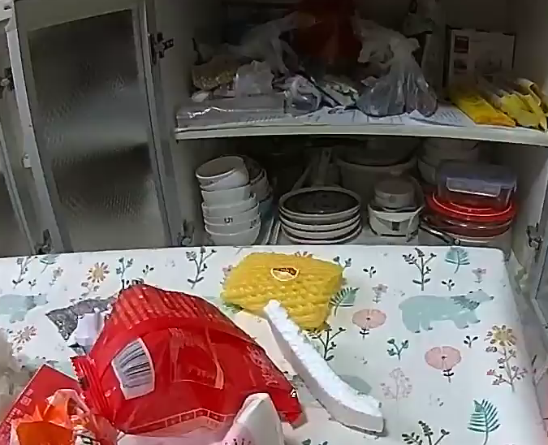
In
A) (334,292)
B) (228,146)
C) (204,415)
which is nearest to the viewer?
(204,415)

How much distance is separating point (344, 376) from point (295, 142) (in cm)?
111.7

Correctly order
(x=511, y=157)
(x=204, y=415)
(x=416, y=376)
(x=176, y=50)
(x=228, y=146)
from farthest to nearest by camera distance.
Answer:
(x=228, y=146) → (x=511, y=157) → (x=176, y=50) → (x=416, y=376) → (x=204, y=415)

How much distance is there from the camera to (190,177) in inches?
43.93

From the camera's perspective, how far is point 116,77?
0.796 metres

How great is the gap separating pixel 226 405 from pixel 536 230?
0.924 m

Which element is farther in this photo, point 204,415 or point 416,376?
point 416,376

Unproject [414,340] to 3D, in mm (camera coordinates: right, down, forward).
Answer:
(90, 76, 308)

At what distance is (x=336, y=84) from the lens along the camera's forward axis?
42.41 inches

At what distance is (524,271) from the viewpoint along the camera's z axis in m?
1.012

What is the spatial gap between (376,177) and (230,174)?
38.5 centimetres

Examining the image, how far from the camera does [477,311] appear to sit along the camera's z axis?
0.318 m

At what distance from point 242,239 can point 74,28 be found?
0.646 m

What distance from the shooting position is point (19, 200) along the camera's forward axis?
1.046 metres

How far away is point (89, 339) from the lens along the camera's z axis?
25.9 cm

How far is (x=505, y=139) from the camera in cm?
90.5

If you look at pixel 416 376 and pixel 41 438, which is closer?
pixel 41 438

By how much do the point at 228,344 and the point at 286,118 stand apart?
2.643 feet

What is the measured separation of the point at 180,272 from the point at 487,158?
3.443 feet

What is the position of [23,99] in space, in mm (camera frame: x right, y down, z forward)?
(-310, -164, 552)

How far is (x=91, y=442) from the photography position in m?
0.184

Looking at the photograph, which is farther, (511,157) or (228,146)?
(228,146)

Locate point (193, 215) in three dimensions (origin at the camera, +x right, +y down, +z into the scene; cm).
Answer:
(-18.3, -2.0, 113.4)
